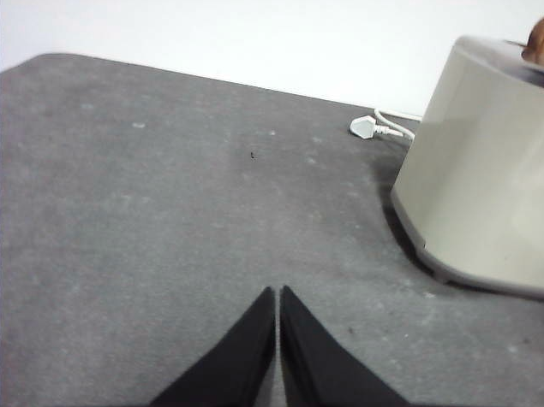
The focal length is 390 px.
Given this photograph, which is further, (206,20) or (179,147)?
(206,20)

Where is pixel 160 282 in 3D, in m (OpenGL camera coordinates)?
(-0.080, -0.057, -0.280)

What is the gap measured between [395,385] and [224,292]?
0.423 ft

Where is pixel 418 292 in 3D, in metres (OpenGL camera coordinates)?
(0.122, -0.075, -0.324)

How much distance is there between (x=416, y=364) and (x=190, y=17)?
0.618m

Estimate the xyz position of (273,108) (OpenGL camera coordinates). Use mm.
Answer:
(3, 158, -643)

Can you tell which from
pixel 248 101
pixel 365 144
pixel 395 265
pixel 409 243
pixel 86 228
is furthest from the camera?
pixel 248 101

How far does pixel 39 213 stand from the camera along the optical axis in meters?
0.316

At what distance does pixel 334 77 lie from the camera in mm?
720

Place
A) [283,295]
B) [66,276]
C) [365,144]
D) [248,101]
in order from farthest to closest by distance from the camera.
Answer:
[248,101] > [365,144] > [66,276] > [283,295]

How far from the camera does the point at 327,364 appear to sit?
0.077 m

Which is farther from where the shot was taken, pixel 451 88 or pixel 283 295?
pixel 451 88

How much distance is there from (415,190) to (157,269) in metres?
0.239

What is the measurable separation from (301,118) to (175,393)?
589 mm

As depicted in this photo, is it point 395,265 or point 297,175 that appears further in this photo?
point 297,175

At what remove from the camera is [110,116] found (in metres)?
0.492

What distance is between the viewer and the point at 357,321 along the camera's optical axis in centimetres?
28.4

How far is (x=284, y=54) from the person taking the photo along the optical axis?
0.692m

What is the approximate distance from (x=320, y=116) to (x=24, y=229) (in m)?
0.473

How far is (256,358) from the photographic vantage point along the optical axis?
83 millimetres

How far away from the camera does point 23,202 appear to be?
324 mm

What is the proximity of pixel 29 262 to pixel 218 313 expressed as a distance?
135 millimetres

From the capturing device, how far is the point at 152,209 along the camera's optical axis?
34.9 centimetres
